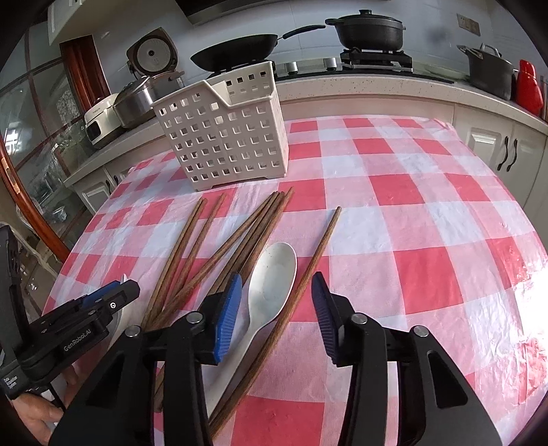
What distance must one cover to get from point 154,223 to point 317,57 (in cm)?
96.2

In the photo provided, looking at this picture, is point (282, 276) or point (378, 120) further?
point (378, 120)

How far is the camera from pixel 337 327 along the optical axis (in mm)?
74

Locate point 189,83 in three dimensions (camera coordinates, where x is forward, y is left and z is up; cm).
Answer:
(85.8, 44.7, 75.0)

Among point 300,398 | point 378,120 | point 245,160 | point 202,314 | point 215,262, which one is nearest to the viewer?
point 202,314

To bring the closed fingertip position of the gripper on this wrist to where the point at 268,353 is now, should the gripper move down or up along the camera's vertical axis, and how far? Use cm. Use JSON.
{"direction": "down", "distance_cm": 4.8}

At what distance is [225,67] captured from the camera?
53.0 centimetres

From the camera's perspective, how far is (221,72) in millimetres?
548

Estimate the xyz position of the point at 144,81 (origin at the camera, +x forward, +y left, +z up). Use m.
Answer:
(0.548, 0.498, 0.555)

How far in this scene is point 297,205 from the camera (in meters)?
0.229

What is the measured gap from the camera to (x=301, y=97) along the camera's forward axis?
0.381m

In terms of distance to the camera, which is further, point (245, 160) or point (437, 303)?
point (245, 160)

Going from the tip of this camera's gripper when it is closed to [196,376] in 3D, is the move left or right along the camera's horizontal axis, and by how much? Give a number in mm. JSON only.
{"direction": "left", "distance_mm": 26}

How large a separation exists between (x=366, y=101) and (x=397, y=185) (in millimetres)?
277

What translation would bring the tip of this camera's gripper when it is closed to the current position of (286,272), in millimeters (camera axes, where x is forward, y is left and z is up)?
(24, -7, 3)

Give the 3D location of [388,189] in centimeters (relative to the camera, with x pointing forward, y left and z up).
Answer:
(21.4, -12.9, 4.2)

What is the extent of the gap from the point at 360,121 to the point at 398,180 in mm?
222

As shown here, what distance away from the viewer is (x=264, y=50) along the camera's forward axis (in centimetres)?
50.2

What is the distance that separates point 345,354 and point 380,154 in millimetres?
284

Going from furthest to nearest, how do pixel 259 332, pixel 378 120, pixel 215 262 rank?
pixel 378 120 → pixel 215 262 → pixel 259 332

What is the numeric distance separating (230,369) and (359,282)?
11.5 cm

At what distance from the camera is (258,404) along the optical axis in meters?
0.102

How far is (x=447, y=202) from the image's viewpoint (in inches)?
7.04

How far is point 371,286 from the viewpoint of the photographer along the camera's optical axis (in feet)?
0.476

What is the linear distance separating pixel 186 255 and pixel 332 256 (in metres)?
0.150

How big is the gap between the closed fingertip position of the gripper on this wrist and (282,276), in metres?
0.025

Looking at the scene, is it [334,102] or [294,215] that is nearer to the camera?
[294,215]
